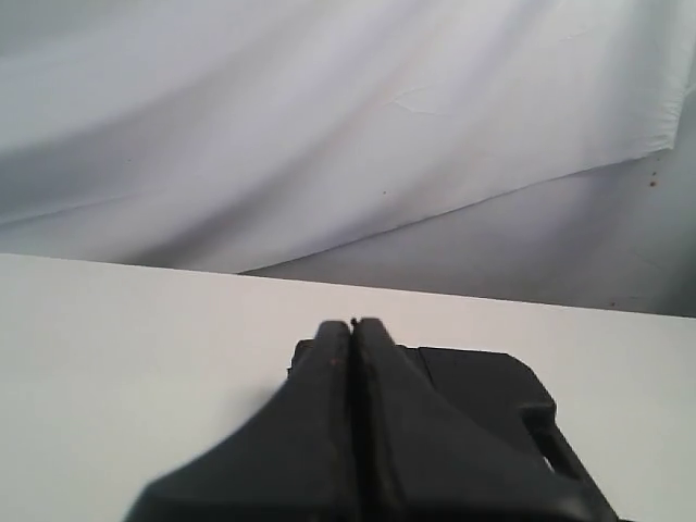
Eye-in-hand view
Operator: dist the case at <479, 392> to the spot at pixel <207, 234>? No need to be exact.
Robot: 616 mm
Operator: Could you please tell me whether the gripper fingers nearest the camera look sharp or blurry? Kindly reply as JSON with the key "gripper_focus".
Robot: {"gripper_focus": "blurry"}
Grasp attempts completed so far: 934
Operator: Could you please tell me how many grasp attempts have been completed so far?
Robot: So far, 934 grasp attempts have been completed.
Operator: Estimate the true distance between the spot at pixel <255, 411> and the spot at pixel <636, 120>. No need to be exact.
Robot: 863 mm
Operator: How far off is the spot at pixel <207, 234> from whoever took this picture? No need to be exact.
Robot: 930 mm
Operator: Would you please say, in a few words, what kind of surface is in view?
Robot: A plain white, flat surface
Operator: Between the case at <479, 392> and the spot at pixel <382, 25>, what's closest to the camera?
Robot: the case at <479, 392>
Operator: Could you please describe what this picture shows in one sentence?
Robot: A dark gripper is in front of a black, case-like object on a white surface, with pale, draped sheeting in the background.
